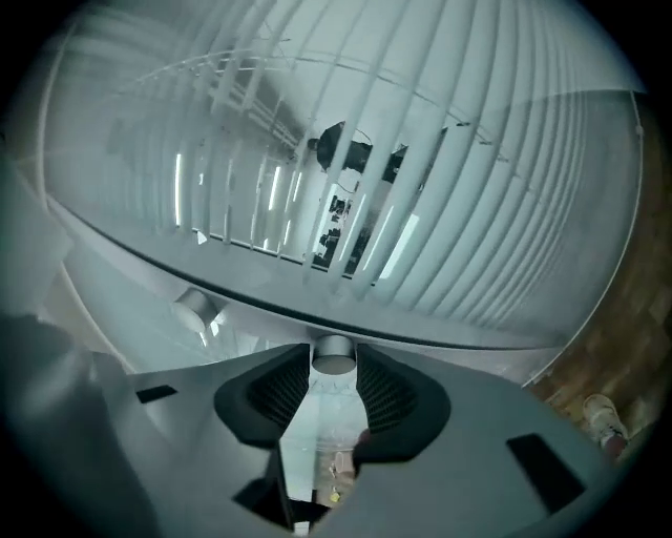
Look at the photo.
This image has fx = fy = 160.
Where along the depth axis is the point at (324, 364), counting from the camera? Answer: That's 10.6 cm.
